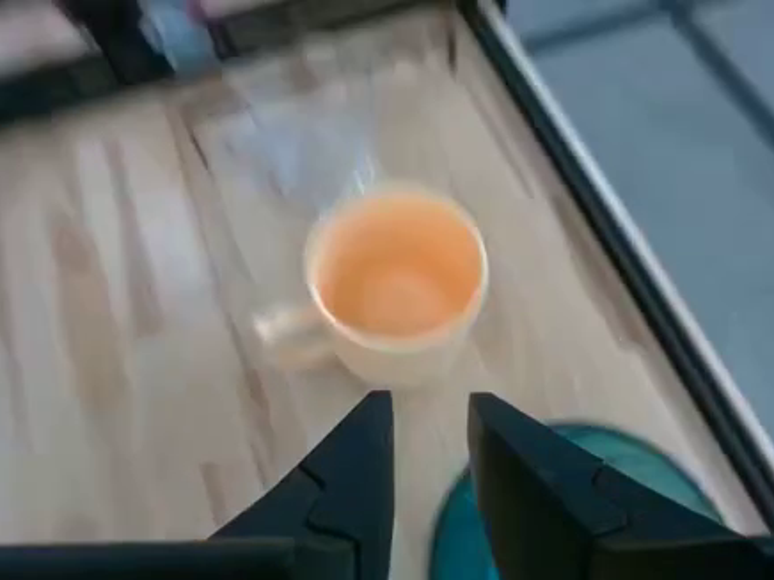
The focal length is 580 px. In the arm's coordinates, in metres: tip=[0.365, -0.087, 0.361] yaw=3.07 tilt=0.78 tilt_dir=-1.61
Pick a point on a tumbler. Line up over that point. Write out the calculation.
Tumbler: at (403, 284)
Where the gripper would land: (416, 536)
Gap right in the image ≈ -0.008 m
Gap up in the image ≈ 0.145 m
Image right, in the arm's axes = (cos(yaw), sin(yaw)) = (cos(3.07), sin(3.07)) = (-0.997, 0.072)
Image up, in the arm's axes = (-sin(yaw), cos(yaw)) = (-0.072, -0.997)
Move = gap right × image right + gap up × image up = -0.008 × (-0.997, 0.072) + 0.145 × (-0.072, -0.997) = (-0.002, -0.145) m
Goal = tip + move = (0.365, -0.087) + (-0.002, -0.145) = (0.363, -0.232) m
Length of the move = √((-0.002)² + (-0.145)²) = 0.145 m
Lined up before moving (within 0.02 m)? 0.145 ≥ 0.02, so no
